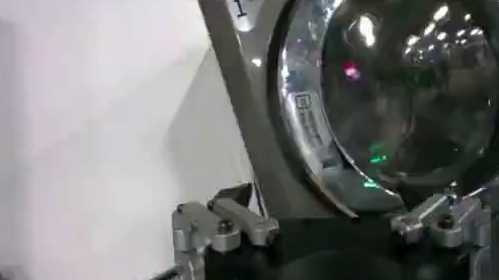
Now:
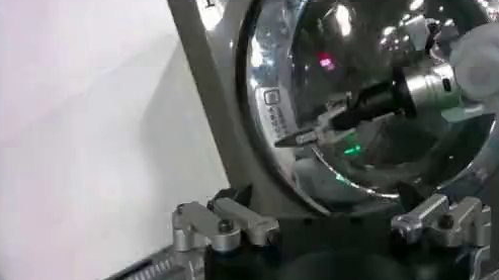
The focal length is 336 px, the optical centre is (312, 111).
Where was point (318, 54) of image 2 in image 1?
[343, 64]
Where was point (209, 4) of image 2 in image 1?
[241, 13]
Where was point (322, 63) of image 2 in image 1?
[347, 73]
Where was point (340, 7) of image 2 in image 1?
[364, 18]
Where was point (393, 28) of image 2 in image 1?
[417, 38]
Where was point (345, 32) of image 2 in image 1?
[369, 43]
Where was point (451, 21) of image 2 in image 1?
[478, 30]
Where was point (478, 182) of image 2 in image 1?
out of view
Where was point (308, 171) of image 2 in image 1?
[337, 177]
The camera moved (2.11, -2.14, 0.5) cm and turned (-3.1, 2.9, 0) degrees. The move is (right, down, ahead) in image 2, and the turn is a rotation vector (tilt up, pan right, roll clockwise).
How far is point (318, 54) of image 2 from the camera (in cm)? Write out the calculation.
Match in image 1: (343, 64)
Lens distortion: small
Without the rotation = (343, 64) rotated by (3.1, -2.9, 0) degrees = (326, 45)
Parallax in y = 45 - 54 = -9 px, too small to triangulate
Estimated depth: about 60.8 cm
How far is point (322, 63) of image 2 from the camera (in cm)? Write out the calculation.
Match in image 1: (347, 73)
Lens distortion: small
Without the rotation = (347, 73) rotated by (3.1, -2.9, 0) degrees = (330, 55)
Parallax in x = 330 - 322 = 8 px, too small to triangulate
Estimated depth: about 60.9 cm
